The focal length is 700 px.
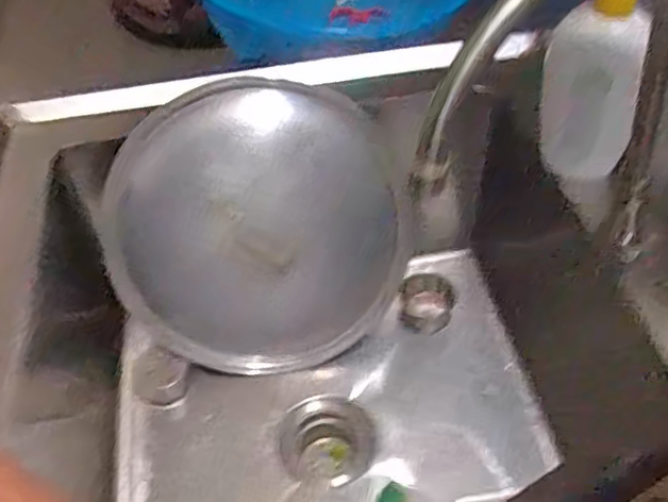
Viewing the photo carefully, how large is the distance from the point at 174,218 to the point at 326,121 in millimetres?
202

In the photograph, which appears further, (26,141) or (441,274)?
(441,274)

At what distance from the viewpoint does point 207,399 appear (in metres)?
0.843

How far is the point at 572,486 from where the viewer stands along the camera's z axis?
22.43 inches

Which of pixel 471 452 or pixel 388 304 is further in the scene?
pixel 388 304

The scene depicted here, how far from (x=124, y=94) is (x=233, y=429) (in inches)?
16.28

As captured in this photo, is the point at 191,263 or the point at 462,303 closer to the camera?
the point at 191,263

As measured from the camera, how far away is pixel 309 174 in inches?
30.70

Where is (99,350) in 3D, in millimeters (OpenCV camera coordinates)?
(-282, 120, 842)

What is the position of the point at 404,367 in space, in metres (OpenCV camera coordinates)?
(0.088, 0.145, 0.874)

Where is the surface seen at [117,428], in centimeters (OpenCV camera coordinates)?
(-26.0, 21.3, 84.1)

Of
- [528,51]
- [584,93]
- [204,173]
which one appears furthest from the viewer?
[528,51]

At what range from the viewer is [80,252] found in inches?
31.92

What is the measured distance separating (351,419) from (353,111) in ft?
1.191

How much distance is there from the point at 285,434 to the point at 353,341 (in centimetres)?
13.8

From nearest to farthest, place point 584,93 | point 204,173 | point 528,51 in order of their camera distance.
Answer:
point 584,93
point 204,173
point 528,51

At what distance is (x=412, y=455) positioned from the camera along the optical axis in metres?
0.800

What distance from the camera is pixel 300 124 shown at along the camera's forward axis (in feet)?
2.474

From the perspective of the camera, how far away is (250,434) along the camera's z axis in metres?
0.842

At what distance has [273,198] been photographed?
30.88 inches

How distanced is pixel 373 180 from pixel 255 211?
0.454 feet

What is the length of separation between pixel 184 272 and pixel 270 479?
10.50 inches

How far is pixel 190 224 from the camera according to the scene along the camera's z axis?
31.18 inches
